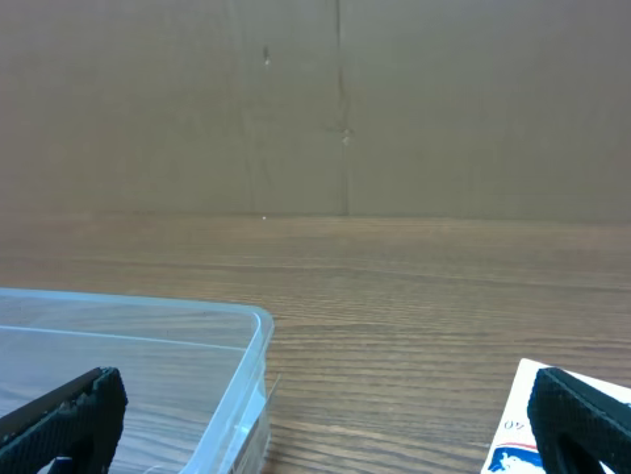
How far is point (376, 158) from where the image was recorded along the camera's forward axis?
59.9cm

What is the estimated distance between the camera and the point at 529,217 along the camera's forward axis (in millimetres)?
590

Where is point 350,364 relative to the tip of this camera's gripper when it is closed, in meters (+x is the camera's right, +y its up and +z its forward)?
(0.029, -0.074, 0.271)

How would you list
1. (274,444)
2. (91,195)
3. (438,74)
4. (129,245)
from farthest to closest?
(91,195) > (129,245) > (438,74) > (274,444)

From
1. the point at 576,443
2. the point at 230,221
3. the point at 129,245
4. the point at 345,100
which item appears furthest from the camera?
the point at 230,221

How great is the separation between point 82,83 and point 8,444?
0.70 meters

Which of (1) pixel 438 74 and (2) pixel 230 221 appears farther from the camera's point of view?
(2) pixel 230 221

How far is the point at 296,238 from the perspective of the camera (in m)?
0.59

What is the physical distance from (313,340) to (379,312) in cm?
7.5

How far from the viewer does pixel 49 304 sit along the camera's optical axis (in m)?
0.31

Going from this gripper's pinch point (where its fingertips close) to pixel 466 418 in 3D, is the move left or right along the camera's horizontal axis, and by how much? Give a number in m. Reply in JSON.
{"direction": "right", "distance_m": 0.108}

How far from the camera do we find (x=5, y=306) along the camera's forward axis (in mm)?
320

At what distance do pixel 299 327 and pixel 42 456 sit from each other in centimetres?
35.1

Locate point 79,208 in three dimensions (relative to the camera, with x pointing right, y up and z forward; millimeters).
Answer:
(-415, 50, 753)

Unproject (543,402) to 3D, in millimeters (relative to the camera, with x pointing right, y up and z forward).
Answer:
(48, -35, 89)

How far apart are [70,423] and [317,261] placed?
45.5 cm

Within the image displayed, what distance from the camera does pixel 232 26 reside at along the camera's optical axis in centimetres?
55.7

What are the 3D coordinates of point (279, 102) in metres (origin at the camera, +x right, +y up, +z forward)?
(-0.050, 0.187, 0.590)

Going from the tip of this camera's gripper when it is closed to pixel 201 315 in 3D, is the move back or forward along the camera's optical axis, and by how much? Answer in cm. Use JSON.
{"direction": "forward", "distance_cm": 19.2}

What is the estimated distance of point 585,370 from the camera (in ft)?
1.11

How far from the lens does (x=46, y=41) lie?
2.033 ft

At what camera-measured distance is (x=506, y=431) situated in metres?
0.25

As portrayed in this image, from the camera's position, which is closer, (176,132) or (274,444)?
(274,444)

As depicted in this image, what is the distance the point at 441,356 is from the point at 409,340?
0.03 m

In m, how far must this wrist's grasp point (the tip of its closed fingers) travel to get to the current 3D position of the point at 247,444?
0.16

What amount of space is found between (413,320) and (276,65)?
37.6 centimetres

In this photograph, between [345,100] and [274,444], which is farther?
[345,100]
